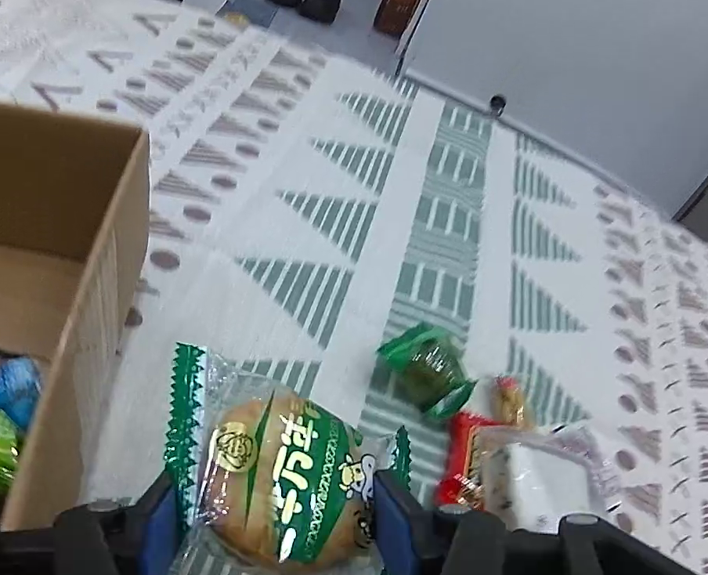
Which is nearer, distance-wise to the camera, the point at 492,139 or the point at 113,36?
the point at 113,36

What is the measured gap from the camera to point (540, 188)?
537 mm

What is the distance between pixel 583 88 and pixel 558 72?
0.08 metres

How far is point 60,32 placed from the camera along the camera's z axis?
47.4 cm

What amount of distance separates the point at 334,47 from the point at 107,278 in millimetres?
1597

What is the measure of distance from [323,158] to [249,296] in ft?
0.55

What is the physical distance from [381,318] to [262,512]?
0.789ft

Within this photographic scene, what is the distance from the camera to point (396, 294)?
379 mm

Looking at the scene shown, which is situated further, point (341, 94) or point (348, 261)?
point (341, 94)

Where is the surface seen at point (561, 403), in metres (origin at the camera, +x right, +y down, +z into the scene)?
(0.140, 0.074, 0.365)

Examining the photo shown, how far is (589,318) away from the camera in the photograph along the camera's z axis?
0.43 m

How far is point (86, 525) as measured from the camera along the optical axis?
82 mm

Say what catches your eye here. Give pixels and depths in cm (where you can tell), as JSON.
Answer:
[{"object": "green wrapper", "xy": [286, 487], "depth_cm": 12.8}, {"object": "open cardboard box", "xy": [113, 258]}, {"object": "patterned cloth", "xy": [364, 197], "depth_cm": 43.9}]

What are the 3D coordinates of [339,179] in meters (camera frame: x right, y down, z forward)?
(-0.010, -0.083, 0.444)

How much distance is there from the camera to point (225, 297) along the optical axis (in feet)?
1.06

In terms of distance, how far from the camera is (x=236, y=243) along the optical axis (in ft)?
1.17

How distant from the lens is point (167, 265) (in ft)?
1.06

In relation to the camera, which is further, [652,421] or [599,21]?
[599,21]
